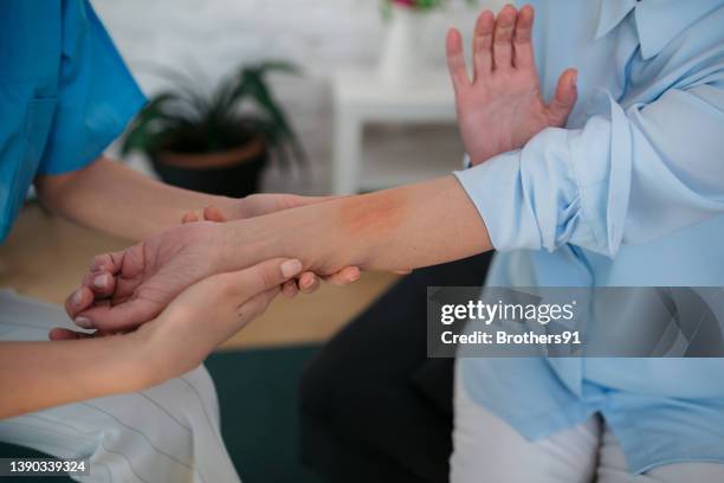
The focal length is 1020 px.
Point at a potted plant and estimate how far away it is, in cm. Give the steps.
Position in the image: (217, 131)
Endpoints: (122, 146), (288, 122)
Size in the image = sqrt((288 - 122)**2 + (146 - 122)**2) = 168 px
Physical size ~ 32.1 cm
Depth = focal length * physical size / size in the image = 1020 * 32.1 / 168 = 194.9 cm
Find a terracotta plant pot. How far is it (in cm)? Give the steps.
Position in the image: (214, 169)
Endpoints: (155, 169), (263, 168)
Size in the image = sqrt((263 - 155)**2 + (169 - 168)**2) = 108 px
Physical size ~ 19.9 cm
Depth = focal length * physical size / size in the image = 1020 * 19.9 / 108 = 187.9 cm
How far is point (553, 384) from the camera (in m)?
0.993
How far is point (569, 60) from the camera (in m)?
0.960
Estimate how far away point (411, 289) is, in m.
1.294
